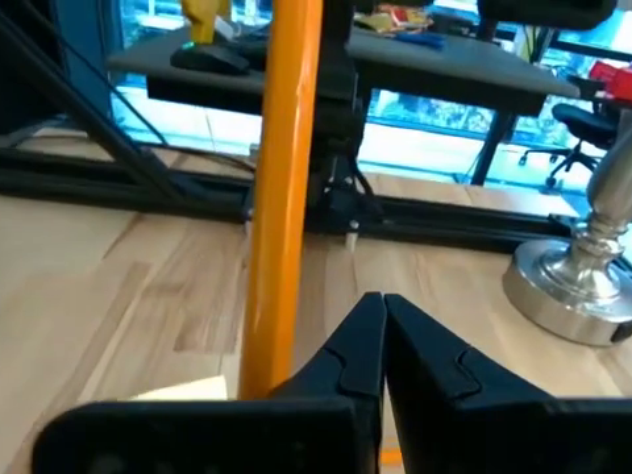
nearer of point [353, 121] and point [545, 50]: point [353, 121]
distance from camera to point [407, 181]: 23.7 inches
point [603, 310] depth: 14.3 inches
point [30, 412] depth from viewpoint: 10.3 inches
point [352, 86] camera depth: 15.1 inches
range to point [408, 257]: 17.8 inches
